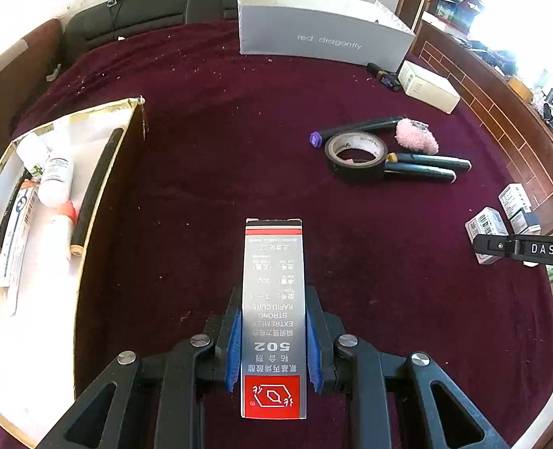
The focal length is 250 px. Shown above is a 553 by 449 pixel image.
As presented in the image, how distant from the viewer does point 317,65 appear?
1.060 feet

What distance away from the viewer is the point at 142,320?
0.449ft

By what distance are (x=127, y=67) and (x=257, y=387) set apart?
18.64 inches

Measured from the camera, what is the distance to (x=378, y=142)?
205 mm

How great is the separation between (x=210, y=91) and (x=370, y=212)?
232 millimetres

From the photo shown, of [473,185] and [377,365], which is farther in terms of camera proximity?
[473,185]

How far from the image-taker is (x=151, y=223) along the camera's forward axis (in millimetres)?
172

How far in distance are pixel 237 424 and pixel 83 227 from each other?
18.3 centimetres

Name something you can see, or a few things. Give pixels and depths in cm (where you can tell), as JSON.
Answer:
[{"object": "white carton", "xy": [427, 85], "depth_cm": 29.0}, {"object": "black marker", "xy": [95, 190]}, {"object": "white bottle", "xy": [56, 174]}, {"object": "gold-rimmed white tray", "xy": [83, 218], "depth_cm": 15.2}]

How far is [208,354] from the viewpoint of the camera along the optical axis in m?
0.073

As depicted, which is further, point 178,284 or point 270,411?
point 178,284

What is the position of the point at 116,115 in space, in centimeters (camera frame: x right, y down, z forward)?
(-16.7, -11.7, 19.6)

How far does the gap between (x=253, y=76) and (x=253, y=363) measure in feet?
1.070

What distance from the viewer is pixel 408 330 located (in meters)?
0.150

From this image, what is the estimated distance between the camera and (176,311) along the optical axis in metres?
0.144

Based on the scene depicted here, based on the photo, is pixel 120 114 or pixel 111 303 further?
pixel 120 114

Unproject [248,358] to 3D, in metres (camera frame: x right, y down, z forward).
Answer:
(-0.011, 0.056, 0.090)

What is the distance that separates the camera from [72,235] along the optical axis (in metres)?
0.143
